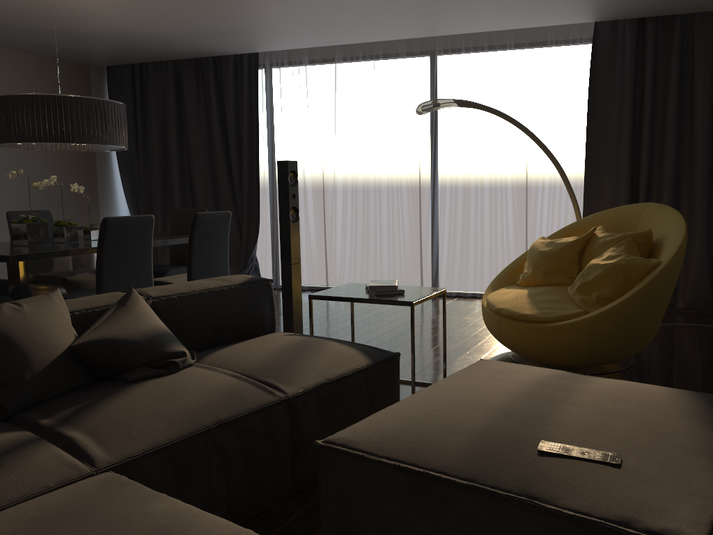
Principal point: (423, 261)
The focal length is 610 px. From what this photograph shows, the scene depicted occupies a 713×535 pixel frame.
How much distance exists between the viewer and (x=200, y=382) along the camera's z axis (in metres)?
2.12

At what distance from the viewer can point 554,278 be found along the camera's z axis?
159 inches

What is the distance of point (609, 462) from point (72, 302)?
2.06 metres

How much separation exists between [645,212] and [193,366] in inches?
118

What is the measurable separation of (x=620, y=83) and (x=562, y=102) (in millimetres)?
649

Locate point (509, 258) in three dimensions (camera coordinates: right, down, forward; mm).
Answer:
(850, -26, 6093)

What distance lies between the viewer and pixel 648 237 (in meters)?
3.76

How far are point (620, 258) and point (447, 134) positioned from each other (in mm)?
3065

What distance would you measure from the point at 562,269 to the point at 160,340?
2610 mm

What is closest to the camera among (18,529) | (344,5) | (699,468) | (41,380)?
(18,529)

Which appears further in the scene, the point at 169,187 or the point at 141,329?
the point at 169,187

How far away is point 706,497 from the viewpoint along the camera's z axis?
4.61ft

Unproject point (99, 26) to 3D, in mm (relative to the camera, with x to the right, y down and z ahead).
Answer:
(-2744, -1987, 5191)

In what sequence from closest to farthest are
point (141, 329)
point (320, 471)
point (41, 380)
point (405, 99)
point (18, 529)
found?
point (18, 529), point (320, 471), point (41, 380), point (141, 329), point (405, 99)

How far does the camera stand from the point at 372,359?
8.50 ft

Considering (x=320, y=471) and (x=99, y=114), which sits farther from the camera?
(x=99, y=114)

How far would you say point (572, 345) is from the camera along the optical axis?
3347 mm

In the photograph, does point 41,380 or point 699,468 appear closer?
point 699,468

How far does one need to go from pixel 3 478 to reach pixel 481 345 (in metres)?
3.20

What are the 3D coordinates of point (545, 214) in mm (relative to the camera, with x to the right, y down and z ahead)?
(1185, -459, 5964)

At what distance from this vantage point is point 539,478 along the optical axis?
1.48 metres

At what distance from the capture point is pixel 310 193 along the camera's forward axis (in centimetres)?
669

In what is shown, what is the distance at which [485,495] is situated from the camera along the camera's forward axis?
4.83ft
